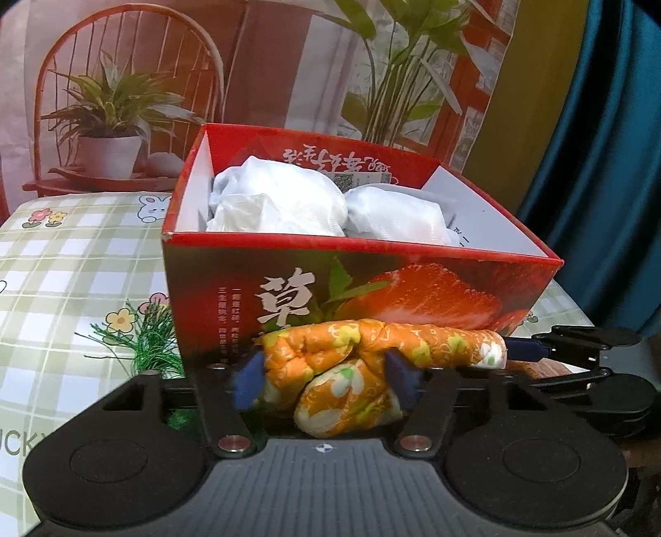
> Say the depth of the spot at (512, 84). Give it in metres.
approximately 0.478m
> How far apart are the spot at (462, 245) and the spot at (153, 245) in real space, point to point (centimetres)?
approximately 34.3cm
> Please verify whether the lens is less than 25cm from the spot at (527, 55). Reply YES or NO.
NO
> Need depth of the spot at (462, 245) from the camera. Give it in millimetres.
approximately 317mm
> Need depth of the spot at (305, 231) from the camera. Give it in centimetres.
approximately 19.2cm
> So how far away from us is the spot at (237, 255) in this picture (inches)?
approximately 5.2in
